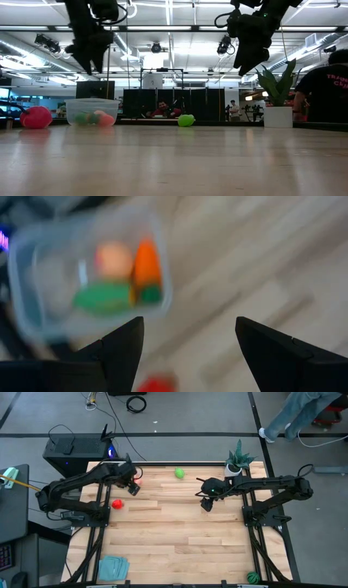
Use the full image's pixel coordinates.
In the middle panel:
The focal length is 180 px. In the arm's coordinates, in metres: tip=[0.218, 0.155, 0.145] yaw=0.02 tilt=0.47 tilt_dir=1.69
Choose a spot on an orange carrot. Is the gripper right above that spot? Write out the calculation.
Orange carrot: at (147, 269)
Where the gripper would land: (188, 320)
Gap right in the picture ≈ -0.054 m
Gap up in the picture ≈ 0.069 m
Picture right, in the arm's axes = (cos(yaw), sin(yaw)) = (cos(0.02), sin(0.02)) = (1.000, 0.020)
Picture up, in the arm's axes = (-sin(yaw), cos(yaw)) = (-0.020, 1.000)
Move = gap right × picture right + gap up × picture up = -0.054 × (1.000, 0.020) + 0.069 × (-0.020, 1.000) = (-0.055, 0.068) m
Target = tip + move = (0.218, 0.155) + (-0.055, 0.068) = (0.163, 0.223) m
Distance to move = √((-0.055)² + 0.068²) = 0.087 m
Lined up (within 0.02 m)? 0.087 ≥ 0.02, so no
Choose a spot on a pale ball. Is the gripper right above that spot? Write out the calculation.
Pale ball: at (113, 258)
Where the gripper would land: (188, 320)
Gap right in the picture ≈ -0.096 m
Gap up in the picture ≈ 0.082 m
Picture right, in the arm's axes = (cos(yaw), sin(yaw)) = (cos(0.02), sin(0.02)) = (1.000, 0.020)
Picture up, in the arm's axes = (-sin(yaw), cos(yaw)) = (-0.020, 1.000)
Move = gap right × picture right + gap up × picture up = -0.096 × (1.000, 0.020) + 0.082 × (-0.020, 1.000) = (-0.098, 0.080) m
Target = tip + move = (0.218, 0.155) + (-0.098, 0.080) = (0.120, 0.235) m
Distance to move = √((-0.098)² + 0.080²) = 0.127 m
Lined up (within 0.02 m)? 0.127 ≥ 0.02, so no
